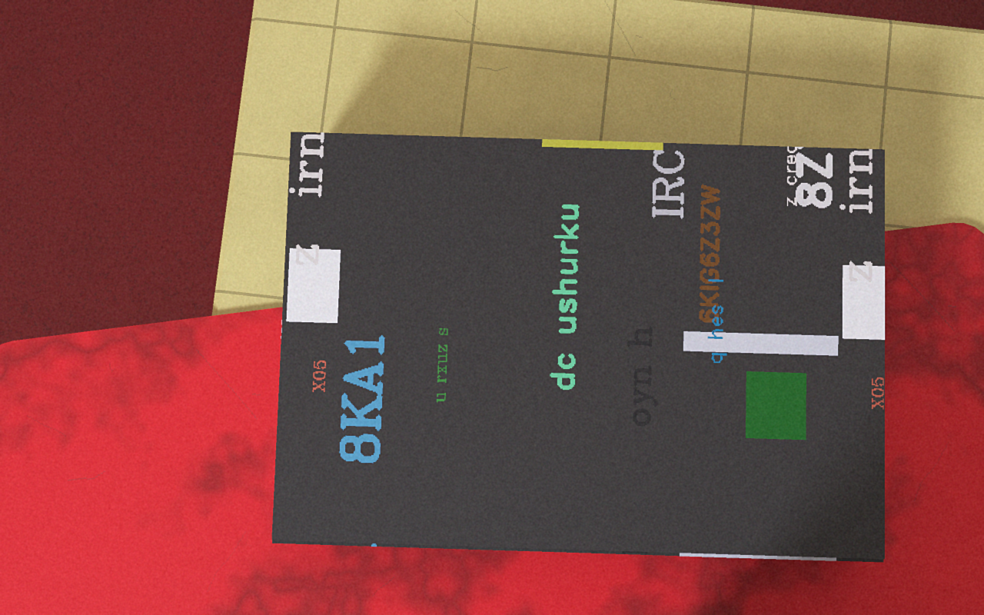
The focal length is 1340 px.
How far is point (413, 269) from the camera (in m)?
0.409
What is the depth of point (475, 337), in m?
0.407
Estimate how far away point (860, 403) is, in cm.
40.5
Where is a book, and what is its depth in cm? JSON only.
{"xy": [583, 347], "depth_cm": 40.6}
